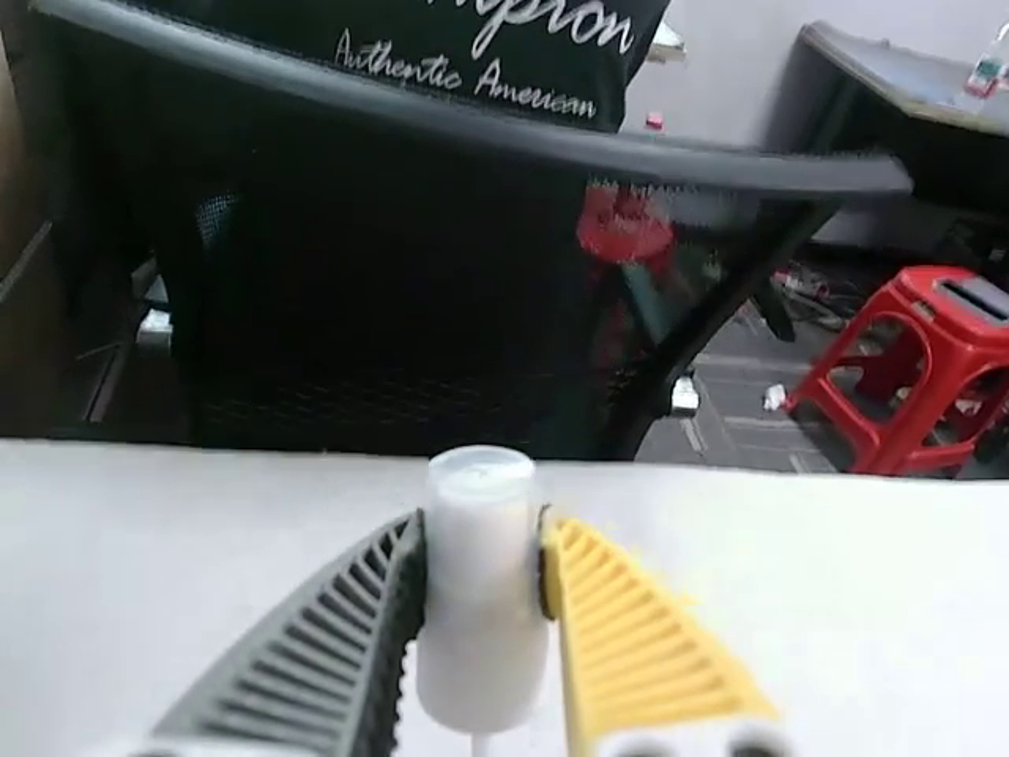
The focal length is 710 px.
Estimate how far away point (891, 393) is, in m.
1.699
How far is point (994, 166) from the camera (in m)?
2.052
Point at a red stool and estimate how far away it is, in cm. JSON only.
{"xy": [930, 380], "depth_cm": 145.8}
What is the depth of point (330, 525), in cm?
36.6
